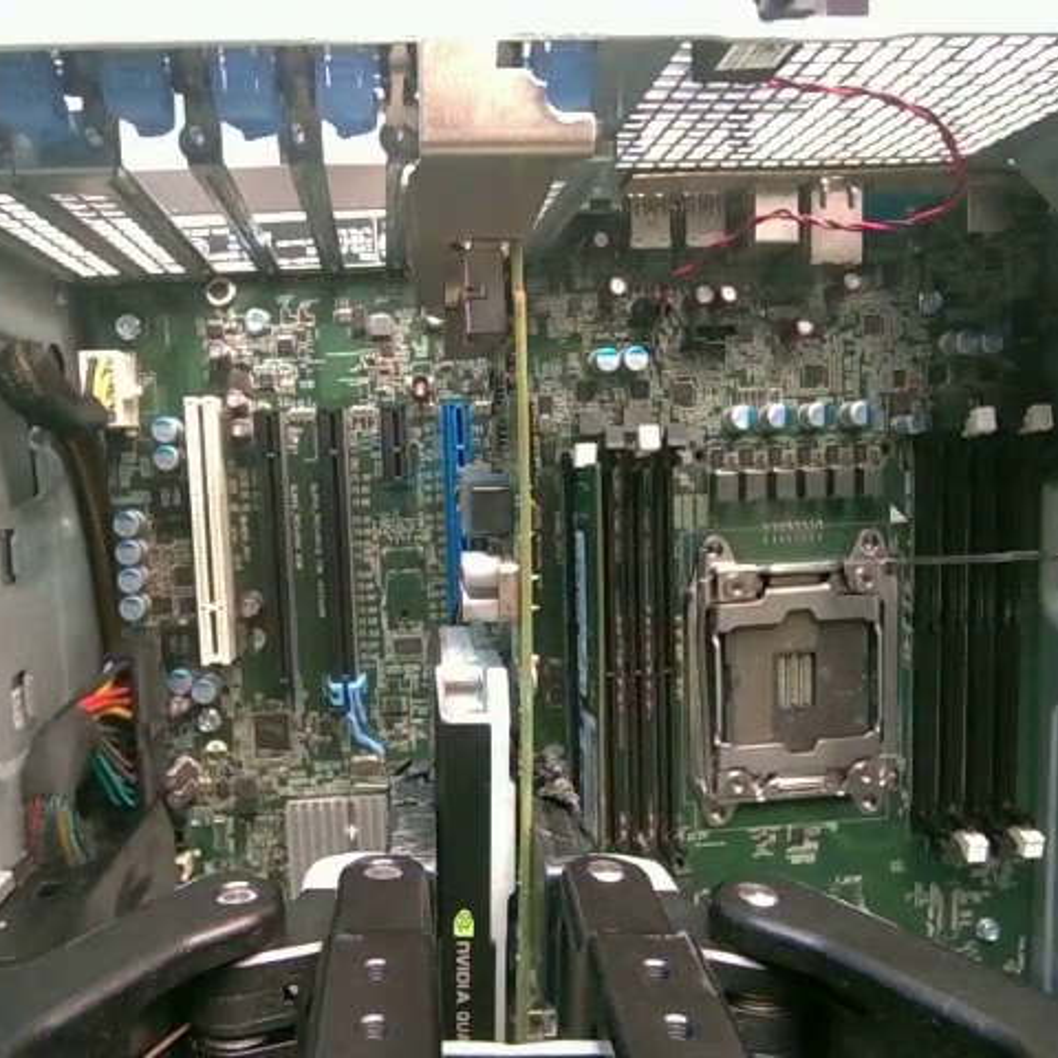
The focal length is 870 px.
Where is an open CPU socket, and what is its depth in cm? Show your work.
Position in the image: (792, 662)
Endpoints: (789, 562), (799, 799)
Apparent size = √((799 − 789)² + (799 − 562)²) = 237 px
True size ≈ 8.5 cm
Depth = focal length × true size ÷ apparent size = 870 × 8.5 ÷ 237 = 31.2 cm
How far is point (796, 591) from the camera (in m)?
0.30
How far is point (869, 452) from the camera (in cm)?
29.9
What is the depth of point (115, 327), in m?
0.28
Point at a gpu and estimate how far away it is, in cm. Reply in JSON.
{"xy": [474, 750], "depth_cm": 12.6}
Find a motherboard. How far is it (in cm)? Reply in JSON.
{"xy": [371, 594], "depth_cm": 29.4}
